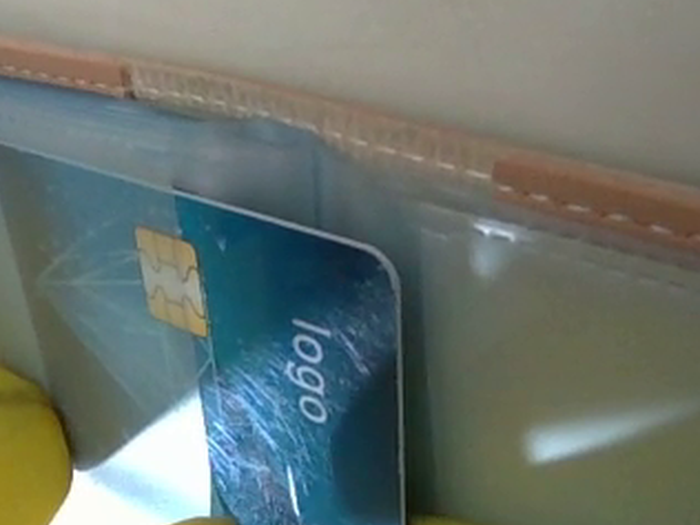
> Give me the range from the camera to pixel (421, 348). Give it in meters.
0.079 m
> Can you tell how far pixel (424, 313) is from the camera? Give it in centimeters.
7.6 cm
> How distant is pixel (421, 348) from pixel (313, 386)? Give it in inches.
0.4 in
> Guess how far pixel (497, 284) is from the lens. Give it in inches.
2.8 in
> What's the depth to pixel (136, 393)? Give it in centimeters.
10.0 cm
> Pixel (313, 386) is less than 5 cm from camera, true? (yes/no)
no
